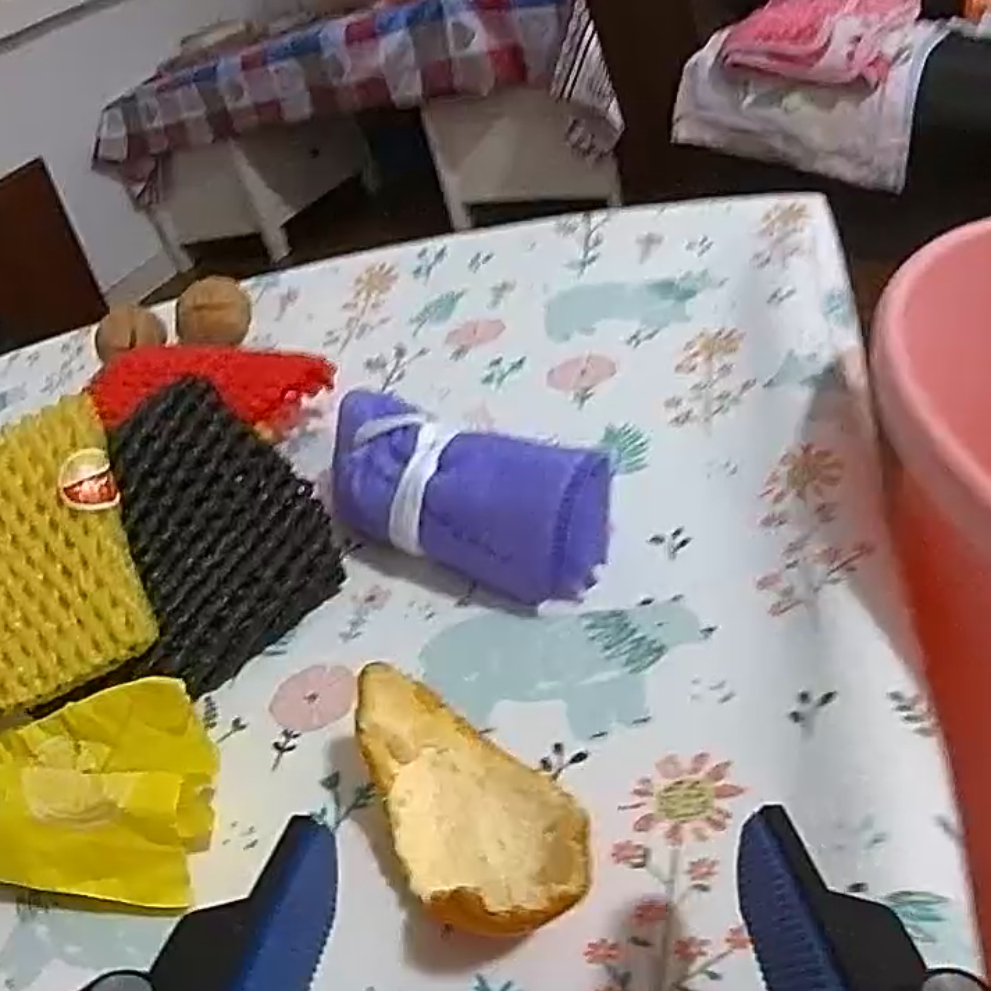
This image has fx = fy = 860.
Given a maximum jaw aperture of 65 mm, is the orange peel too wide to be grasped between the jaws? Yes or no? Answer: No
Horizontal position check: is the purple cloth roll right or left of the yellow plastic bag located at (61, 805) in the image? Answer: Right
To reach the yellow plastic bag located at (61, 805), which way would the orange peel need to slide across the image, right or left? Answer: Left
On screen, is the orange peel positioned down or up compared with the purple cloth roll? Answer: Down
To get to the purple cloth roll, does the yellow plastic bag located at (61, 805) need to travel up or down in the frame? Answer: Up
